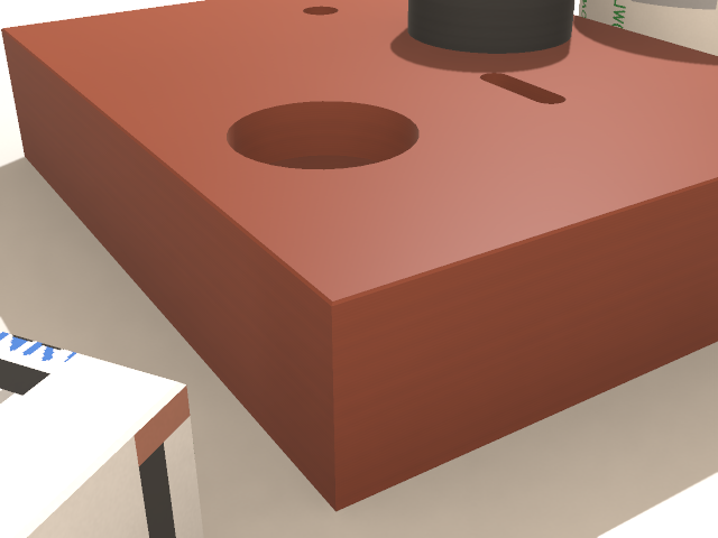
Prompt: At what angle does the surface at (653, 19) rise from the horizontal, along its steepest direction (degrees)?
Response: around 87 deg

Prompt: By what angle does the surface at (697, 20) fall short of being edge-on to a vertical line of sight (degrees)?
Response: around 3 deg

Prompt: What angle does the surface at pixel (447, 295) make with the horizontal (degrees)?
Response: around 90 deg

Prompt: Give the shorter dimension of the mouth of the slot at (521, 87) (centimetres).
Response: around 0.8 cm

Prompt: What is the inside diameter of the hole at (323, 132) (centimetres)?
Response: around 4.4 cm

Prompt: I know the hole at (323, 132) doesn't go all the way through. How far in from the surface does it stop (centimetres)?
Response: around 1.4 cm

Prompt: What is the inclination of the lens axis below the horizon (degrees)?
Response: around 29 deg

